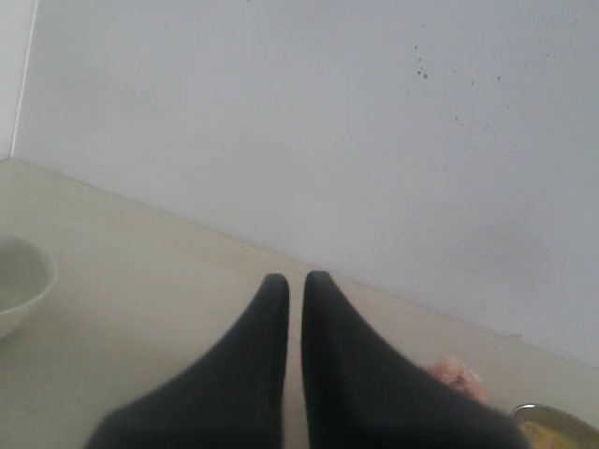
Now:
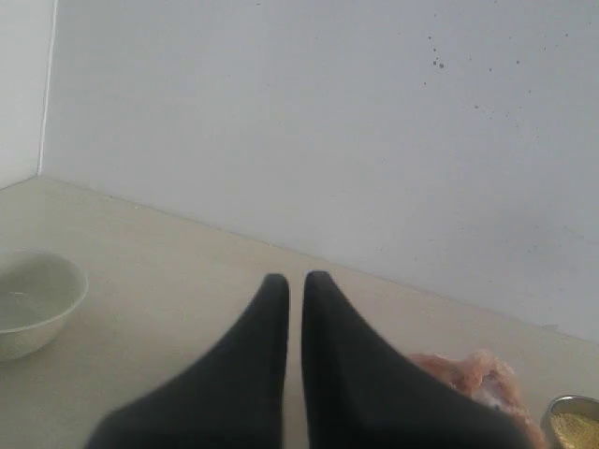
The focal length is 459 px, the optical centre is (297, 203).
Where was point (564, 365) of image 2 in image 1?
[527, 374]
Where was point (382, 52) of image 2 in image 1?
[368, 58]
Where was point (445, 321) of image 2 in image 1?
[415, 326]
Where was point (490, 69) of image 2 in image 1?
[472, 82]
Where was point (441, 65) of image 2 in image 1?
[425, 76]
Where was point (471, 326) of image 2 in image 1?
[439, 333]
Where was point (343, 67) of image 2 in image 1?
[329, 70]
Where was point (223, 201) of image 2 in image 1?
[200, 196]
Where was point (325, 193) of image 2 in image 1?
[304, 193]
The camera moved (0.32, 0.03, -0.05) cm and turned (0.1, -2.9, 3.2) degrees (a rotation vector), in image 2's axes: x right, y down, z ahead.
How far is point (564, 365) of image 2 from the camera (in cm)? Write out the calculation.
Match in image 1: (527, 374)
Lens distortion: small
Without the rotation = (527, 374) rotated by (-0.1, 2.9, -3.2) degrees = (567, 366)
Disparity in x = 567 - 564 = 3 px, too small to triangulate
Estimated depth ~ 61.6 cm
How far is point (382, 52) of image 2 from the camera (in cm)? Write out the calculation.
Match in image 1: (368, 58)
Lens distortion: small
Without the rotation = (368, 58) rotated by (-0.1, 2.9, -3.2) degrees = (384, 53)
Disparity in x = 384 - 382 = 2 px, too small to triangulate
Estimated depth ~ 61.4 cm
